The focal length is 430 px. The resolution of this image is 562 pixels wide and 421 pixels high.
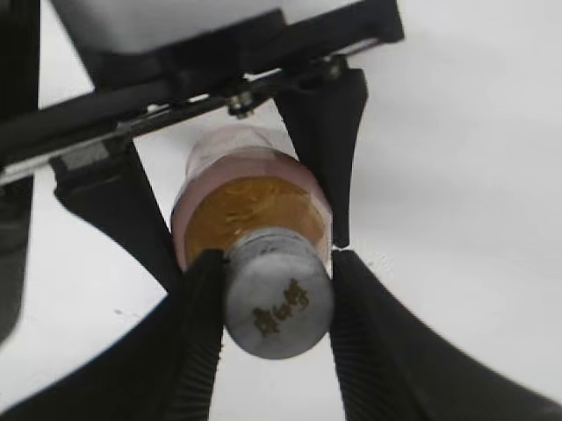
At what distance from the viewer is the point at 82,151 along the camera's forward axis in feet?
0.423

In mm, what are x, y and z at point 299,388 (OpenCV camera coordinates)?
(13, 164, 365)

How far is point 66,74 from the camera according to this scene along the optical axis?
28.3cm

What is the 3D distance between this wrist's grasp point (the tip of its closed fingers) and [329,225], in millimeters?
42

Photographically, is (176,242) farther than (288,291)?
Yes

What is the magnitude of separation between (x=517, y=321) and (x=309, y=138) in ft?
1.102

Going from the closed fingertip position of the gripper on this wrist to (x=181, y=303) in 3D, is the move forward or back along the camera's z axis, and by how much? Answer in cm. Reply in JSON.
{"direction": "back", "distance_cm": 3.2}

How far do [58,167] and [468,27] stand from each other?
30.7 centimetres

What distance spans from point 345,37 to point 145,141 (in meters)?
0.191

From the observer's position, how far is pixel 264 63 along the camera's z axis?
0.128 metres

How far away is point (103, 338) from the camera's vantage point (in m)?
0.324

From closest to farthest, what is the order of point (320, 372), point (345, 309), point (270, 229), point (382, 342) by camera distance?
1. point (382, 342)
2. point (345, 309)
3. point (270, 229)
4. point (320, 372)

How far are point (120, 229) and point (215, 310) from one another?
5.5cm

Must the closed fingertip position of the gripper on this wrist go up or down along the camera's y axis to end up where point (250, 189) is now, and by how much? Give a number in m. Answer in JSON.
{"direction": "up", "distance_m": 0.027}

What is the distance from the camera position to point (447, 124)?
33.9cm

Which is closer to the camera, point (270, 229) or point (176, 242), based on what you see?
point (270, 229)

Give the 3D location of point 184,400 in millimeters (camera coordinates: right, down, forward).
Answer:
(-16, 34, 71)

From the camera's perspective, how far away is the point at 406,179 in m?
0.342

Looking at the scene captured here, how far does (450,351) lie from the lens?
0.240 feet

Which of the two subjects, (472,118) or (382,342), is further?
(472,118)

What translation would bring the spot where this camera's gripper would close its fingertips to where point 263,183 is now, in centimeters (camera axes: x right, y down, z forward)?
(-0.5, -2.9, 2.1)

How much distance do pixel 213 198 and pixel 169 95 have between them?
0.118 feet

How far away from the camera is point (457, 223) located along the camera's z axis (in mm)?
359

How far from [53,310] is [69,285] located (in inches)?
0.86

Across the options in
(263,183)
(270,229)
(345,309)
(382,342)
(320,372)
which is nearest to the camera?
(382,342)

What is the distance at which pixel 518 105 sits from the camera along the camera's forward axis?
346mm

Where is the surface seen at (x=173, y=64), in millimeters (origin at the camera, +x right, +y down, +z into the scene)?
(-29, -35, 115)
